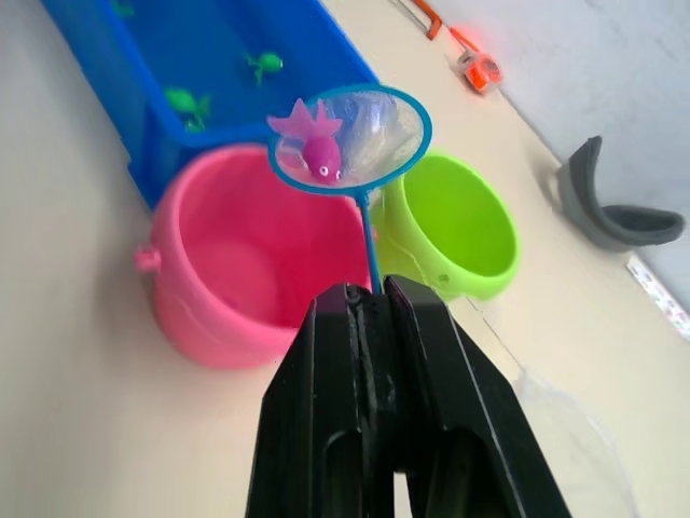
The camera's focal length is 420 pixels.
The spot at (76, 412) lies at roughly 21 cm from the camera.
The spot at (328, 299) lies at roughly 8 cm from the camera.
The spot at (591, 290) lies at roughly 53 cm from the camera.
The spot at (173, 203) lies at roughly 19 cm from the camera.
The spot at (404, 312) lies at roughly 7 cm from the camera.
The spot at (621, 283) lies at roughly 58 cm from the camera.
